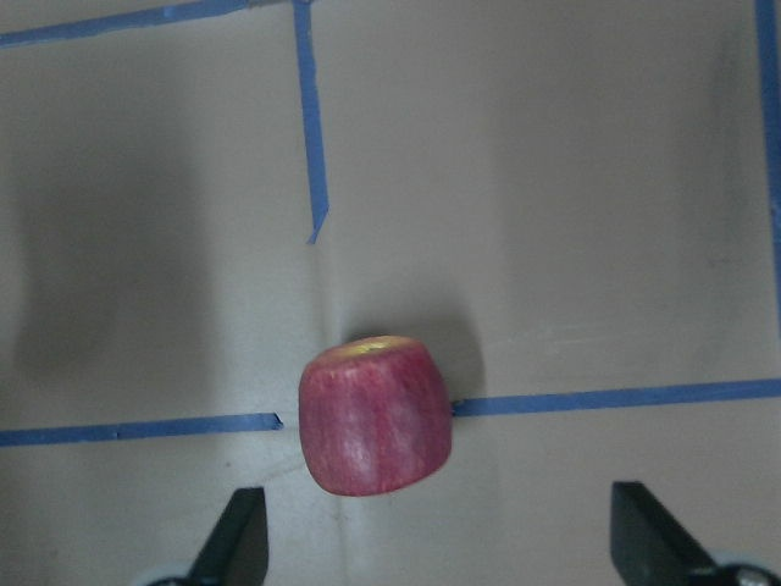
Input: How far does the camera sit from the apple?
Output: 10.2 inches.
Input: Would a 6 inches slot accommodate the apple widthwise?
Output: Yep.
